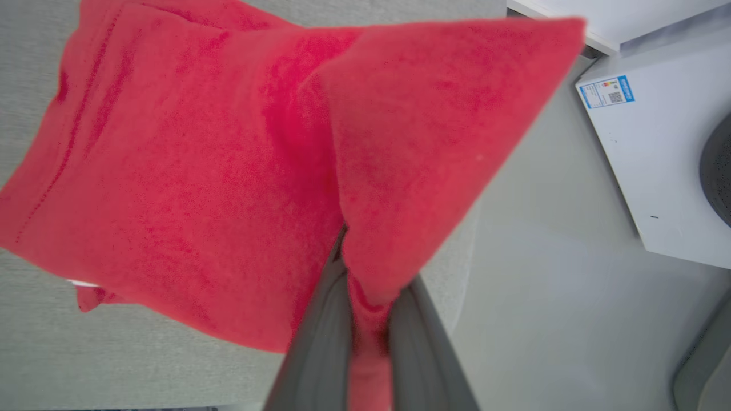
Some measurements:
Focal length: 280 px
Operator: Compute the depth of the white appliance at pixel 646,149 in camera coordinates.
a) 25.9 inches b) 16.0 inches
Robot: a
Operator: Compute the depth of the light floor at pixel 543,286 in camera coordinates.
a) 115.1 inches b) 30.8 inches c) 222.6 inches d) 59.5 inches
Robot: b
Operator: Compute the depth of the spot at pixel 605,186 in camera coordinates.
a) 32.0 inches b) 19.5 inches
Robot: a
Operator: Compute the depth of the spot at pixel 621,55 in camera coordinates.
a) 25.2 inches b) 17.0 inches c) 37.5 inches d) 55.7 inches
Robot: a
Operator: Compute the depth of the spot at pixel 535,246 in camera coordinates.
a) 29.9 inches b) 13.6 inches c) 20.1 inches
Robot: a
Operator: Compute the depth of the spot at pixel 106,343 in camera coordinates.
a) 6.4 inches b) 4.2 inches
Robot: a
